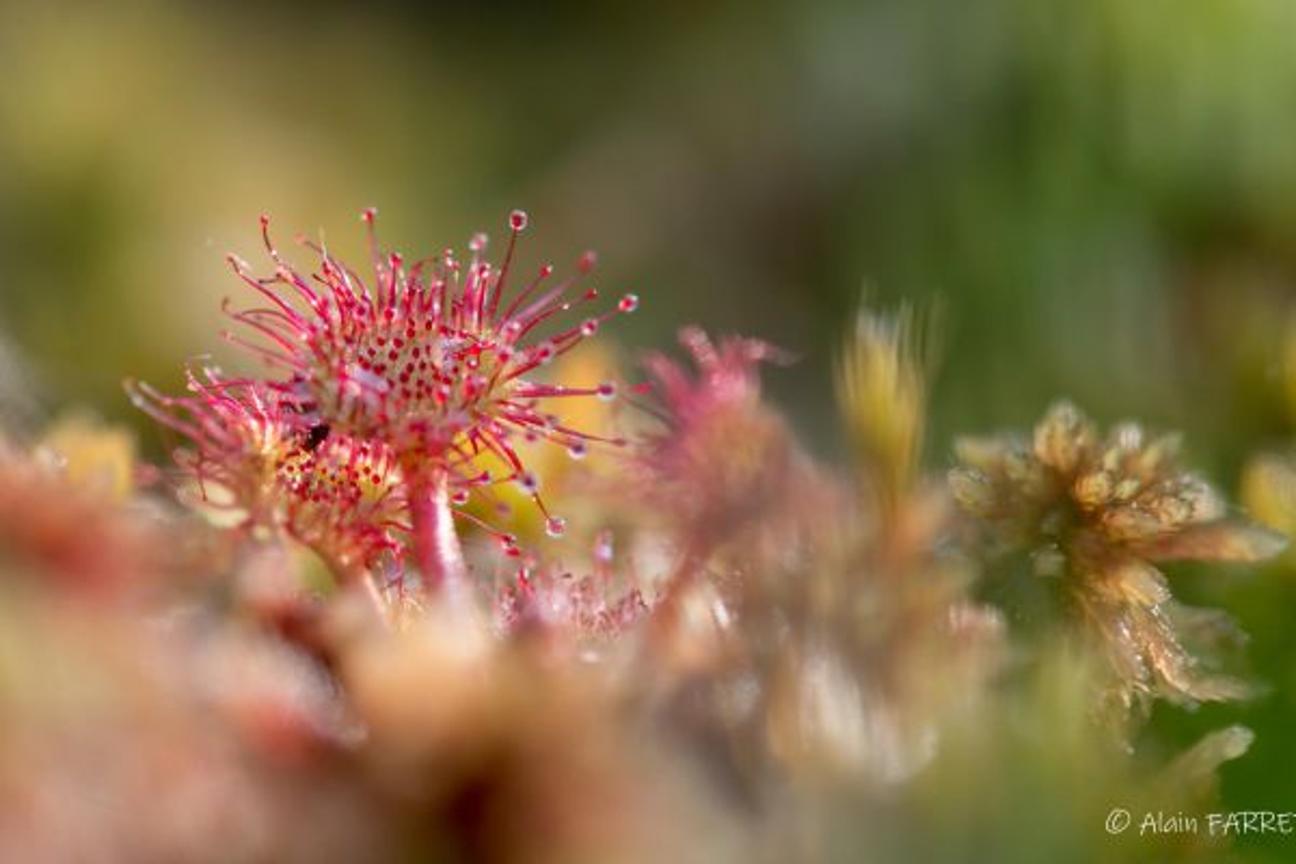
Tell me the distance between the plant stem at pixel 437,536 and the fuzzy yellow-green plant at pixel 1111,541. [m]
That's roughly 0.026 meters.

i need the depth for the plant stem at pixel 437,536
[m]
The plant stem at pixel 437,536 sits about 0.098 meters away.

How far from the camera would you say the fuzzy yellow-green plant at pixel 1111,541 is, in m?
I'd estimate 0.099 meters.

